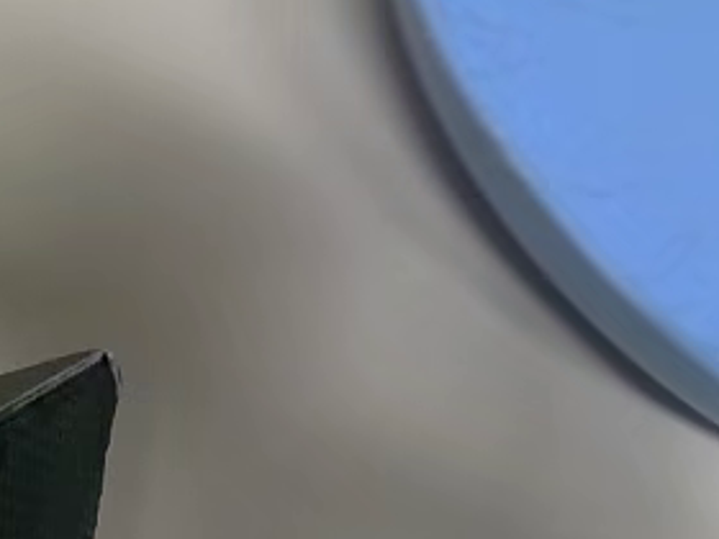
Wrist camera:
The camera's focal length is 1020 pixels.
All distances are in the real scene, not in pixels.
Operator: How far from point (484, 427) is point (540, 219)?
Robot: 1.3 inches
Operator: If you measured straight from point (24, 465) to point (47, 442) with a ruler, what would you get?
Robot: 0.2 inches
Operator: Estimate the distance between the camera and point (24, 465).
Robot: 3.0 inches
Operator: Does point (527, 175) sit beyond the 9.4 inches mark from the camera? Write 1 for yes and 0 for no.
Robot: 0
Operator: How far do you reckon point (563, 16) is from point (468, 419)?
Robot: 3.4 inches
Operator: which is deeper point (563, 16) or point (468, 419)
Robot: point (563, 16)
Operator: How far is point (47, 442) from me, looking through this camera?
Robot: 3.2 inches
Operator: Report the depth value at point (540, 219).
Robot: 5.8 inches
